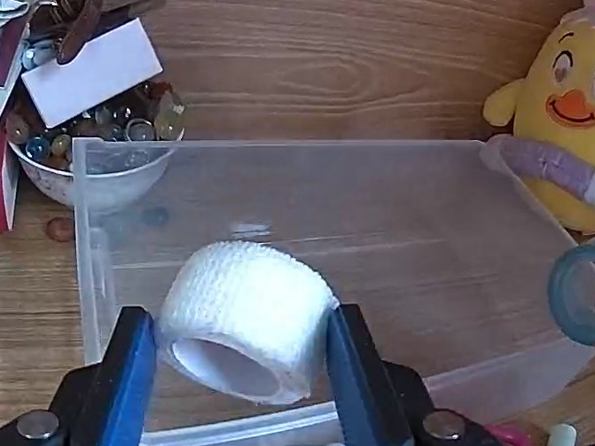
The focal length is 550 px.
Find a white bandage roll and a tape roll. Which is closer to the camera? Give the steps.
White bandage roll: pixel (246, 323), depth ≈ 10.8 cm
Tape roll: pixel (589, 292), depth ≈ 16.9 cm
Comparison: 10.8 < 16.9
Answer: white bandage roll
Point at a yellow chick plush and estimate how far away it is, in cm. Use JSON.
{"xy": [592, 124], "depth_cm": 34.0}
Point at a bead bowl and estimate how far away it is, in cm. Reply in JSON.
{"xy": [103, 152], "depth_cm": 26.8}
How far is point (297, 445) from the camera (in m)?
0.183
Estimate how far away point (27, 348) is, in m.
0.249
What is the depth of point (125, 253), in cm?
30.6
